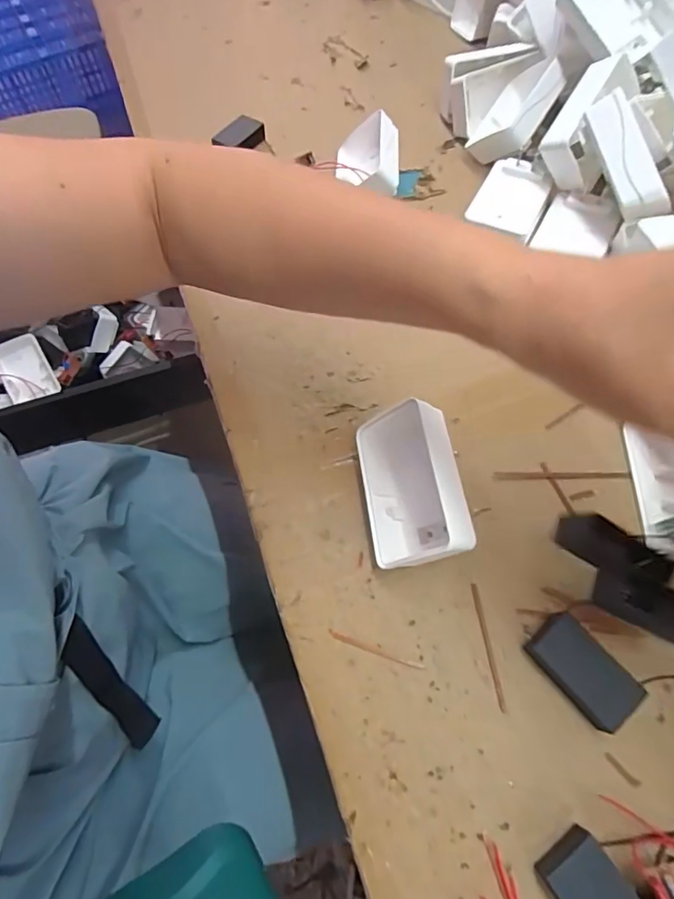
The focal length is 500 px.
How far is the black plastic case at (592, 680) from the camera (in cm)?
26.2
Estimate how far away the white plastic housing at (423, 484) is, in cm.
30.2
